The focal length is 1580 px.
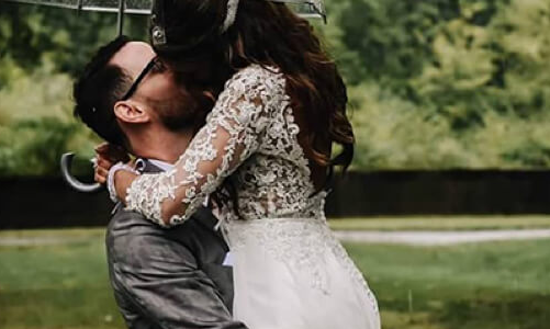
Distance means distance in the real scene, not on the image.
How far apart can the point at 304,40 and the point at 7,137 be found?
18304mm

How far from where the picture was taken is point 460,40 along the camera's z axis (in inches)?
850

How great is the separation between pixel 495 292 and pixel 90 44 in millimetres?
6453

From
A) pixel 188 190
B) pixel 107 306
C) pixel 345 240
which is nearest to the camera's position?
pixel 188 190

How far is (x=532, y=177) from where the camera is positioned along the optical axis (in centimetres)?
2121

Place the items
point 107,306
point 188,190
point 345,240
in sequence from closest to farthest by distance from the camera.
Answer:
point 188,190 → point 107,306 → point 345,240

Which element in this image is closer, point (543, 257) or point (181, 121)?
point (181, 121)

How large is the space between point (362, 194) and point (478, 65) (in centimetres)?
235

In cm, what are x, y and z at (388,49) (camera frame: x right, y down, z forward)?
(153, -155, 2131)

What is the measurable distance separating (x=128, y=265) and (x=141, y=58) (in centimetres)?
46

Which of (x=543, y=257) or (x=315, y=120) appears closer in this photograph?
(x=315, y=120)

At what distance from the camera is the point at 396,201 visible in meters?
21.4

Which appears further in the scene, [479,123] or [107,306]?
[479,123]

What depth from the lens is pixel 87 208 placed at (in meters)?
21.7

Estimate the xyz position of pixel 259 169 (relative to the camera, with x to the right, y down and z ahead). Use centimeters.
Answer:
(-3, 1, 315)

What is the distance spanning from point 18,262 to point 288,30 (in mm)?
16366

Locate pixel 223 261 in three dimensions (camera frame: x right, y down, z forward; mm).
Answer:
(-102, 192, 3122)

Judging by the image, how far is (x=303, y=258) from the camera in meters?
3.10

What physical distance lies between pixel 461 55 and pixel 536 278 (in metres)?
4.77

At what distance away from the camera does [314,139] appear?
317 cm

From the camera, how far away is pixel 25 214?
2148 cm

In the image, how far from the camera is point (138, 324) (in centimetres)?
312

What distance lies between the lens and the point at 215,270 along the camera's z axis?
311cm
